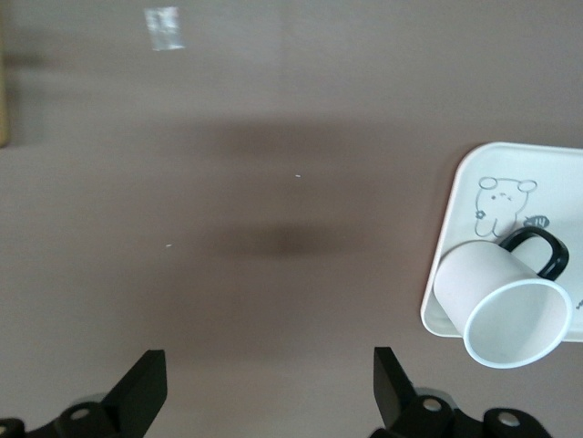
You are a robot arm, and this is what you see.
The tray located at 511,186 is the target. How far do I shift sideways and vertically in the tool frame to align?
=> The alignment correction needed for the tray located at 511,186 in the gripper's frame is 22.3 cm to the right and 8.2 cm up.
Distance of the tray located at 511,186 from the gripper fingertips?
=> Distance from the fingertips to the tray located at 511,186: 30.2 cm.
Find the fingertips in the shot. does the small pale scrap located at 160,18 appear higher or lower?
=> The small pale scrap located at 160,18 is higher in the shot.
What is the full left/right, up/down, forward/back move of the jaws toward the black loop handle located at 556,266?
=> The move that takes the tool tip to the black loop handle located at 556,266, in its own frame, is 23.1 cm to the right, 1.4 cm up and 13.3 cm forward.
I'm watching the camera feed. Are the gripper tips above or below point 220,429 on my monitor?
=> In the shot, the gripper tips are above point 220,429.
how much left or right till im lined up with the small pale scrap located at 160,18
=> Seen from the wrist camera, the small pale scrap located at 160,18 is offset from the fingertips by 9.6 cm to the left.
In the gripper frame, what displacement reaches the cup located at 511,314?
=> The fingertips will meet the cup located at 511,314 after a gripper-frame move of 23.7 cm to the right, 5.1 cm down and 19.9 cm forward.
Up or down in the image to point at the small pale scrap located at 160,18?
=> To point straight at the small pale scrap located at 160,18, the robot's hand shifts in its camera picture up.
